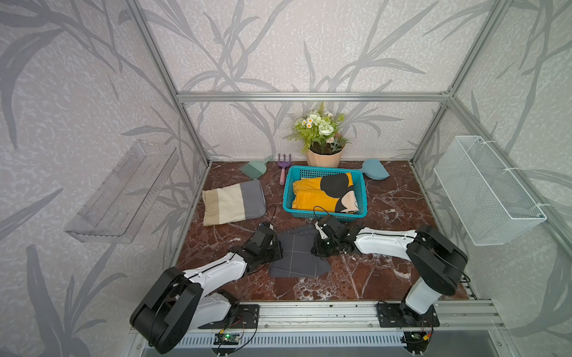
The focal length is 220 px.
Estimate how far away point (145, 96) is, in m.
0.805
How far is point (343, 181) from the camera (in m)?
1.038
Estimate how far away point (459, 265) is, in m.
0.474
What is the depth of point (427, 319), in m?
0.742
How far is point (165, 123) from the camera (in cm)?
92.3
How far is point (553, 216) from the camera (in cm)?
57.6
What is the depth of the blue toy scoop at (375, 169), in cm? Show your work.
Actual size ≈ 15.4 cm
Opposite edges: (362, 162), (388, 176)
Apparent size = √((388 - 362)² + (176 - 162)²) = 30 px
Distance = focal length × actual size / apparent size = 220 × 15.4 / 30 = 112.9 cm
